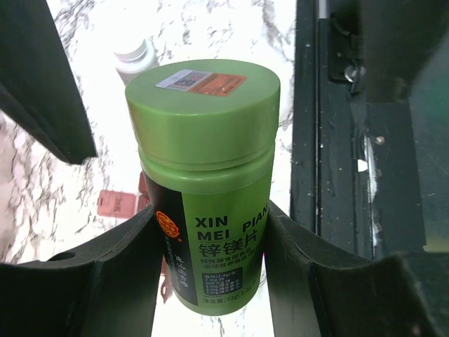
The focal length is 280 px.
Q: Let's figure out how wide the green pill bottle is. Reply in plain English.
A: The breadth of the green pill bottle is about 0.043 metres.
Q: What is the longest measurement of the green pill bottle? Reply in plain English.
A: The length of the green pill bottle is about 0.110 metres.
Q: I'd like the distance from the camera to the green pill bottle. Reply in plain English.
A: By my estimate, the green pill bottle is 0.069 metres from the camera.
